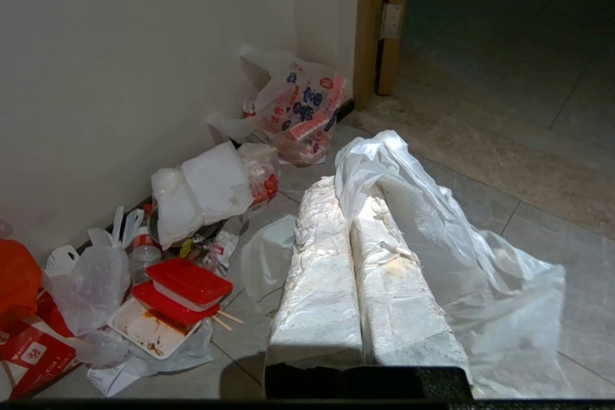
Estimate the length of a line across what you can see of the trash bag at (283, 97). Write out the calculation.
True size ≈ 24.2 cm
Opposite edges: (267, 142), (299, 59)
Size in the image = √((299 - 267)² + (142 - 59)²) = 89 px
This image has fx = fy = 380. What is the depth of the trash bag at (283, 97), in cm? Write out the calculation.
Depth = focal length × true size / size in the image = 380 × 24.2 / 89 = 103.3 cm
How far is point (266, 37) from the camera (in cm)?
105.4
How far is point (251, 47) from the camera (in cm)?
101.1
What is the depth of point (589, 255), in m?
0.882
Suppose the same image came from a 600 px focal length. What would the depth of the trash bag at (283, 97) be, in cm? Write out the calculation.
Depth = focal length × true size / size in the image = 600 × 24.2 / 89 = 163.1 cm
